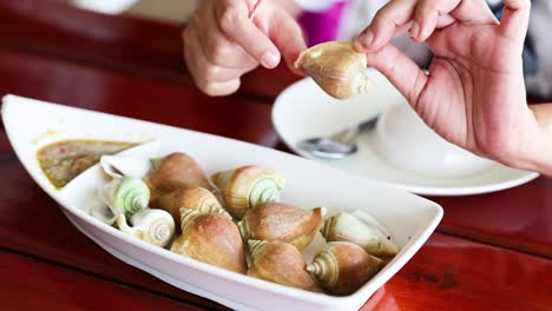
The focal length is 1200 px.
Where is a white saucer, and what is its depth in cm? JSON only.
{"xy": [367, 161], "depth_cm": 96.3}
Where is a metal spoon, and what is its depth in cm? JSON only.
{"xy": [337, 141], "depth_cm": 98.0}
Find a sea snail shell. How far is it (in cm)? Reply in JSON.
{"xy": [281, 224], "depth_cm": 76.8}
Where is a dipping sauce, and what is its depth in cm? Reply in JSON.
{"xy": [74, 158], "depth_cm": 86.8}
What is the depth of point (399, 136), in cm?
95.0
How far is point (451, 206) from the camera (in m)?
0.893
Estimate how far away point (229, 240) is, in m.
0.751
